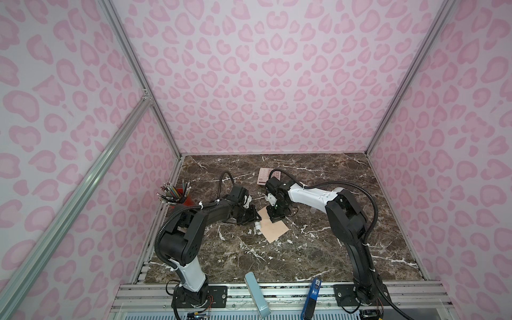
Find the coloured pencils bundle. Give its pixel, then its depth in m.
(168, 194), 0.857 m
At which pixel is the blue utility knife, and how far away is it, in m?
(310, 301), 0.738 m
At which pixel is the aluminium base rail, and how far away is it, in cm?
(423, 299), 74.5 cm
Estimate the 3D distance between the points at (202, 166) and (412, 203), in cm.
109.5
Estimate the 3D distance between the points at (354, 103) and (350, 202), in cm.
66.8
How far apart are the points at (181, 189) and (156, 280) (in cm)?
37.4
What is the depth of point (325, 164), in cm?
117.9
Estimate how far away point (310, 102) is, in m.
1.015
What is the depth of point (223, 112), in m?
1.059
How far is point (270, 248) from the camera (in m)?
0.865
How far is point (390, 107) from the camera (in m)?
1.016
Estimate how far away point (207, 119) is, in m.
1.081
